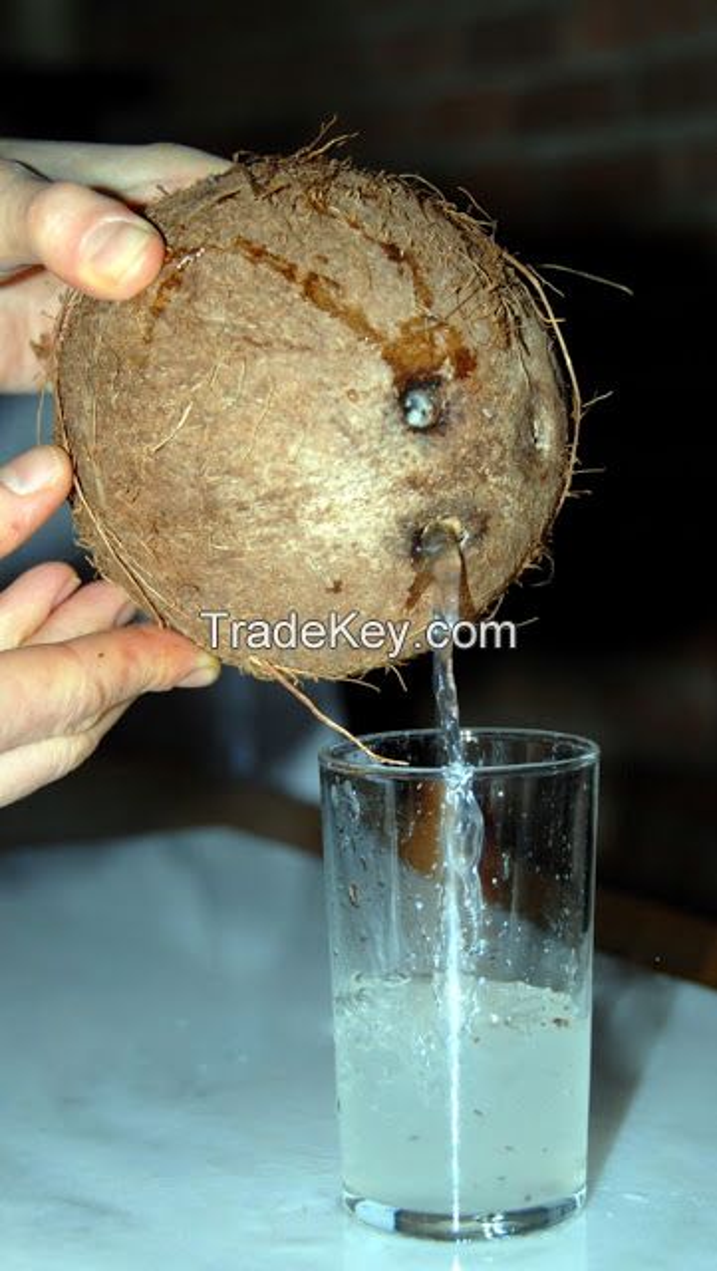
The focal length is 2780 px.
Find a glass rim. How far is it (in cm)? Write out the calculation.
Location: (392, 771)
Endpoints: (318, 757), (598, 749)
Size in the image = sqrt((598 - 318)**2 + (757 - 749)**2) = 280 px
Real size ~ 6.6 cm
Depth = focal length * real size / size in the image = 2780 * 6.6 / 280 = 65.5 cm
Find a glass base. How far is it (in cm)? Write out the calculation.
Location: (465, 1220)
Endpoints: (350, 1212), (580, 1208)
Size in the image = sqrt((580 - 350)**2 + (1212 - 1208)**2) = 230 px
Real size ~ 5.4 cm
Depth = focal length * real size / size in the image = 2780 * 5.4 / 230 = 65.3 cm
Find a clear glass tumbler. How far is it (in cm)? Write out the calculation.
Location: (463, 980)
Endpoints: (463, 733), (463, 1238)
Size in the image = 1238 - 733 = 505 px
Real size ~ 11.8 cm
Depth = focal length * real size / size in the image = 2780 * 11.8 / 505 = 65.0 cm
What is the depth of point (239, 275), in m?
0.670
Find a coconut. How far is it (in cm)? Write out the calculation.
Location: (314, 414)
Endpoints: (140, 604), (489, 227)
Size in the image = sqrt((489 - 140)**2 + (604 - 227)**2) = 514 px
Real size ~ 12.5 cm
Depth = focal length * real size / size in the image = 2780 * 12.5 / 514 = 67.6 cm
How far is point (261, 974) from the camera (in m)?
0.860
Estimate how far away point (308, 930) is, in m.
0.906
